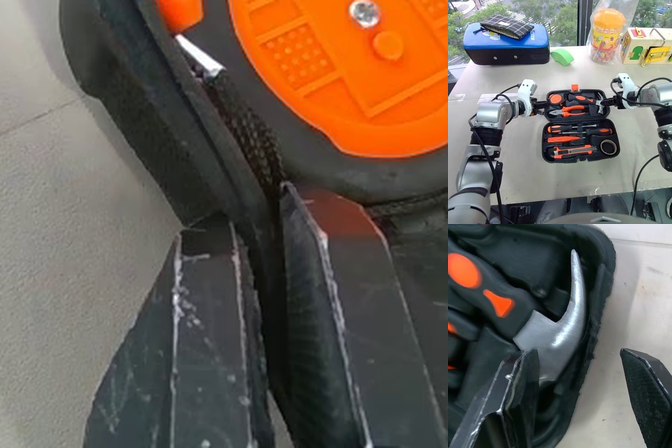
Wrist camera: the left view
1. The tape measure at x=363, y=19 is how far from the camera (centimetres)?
10.9 cm
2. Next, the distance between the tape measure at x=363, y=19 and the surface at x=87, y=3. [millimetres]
42 mm
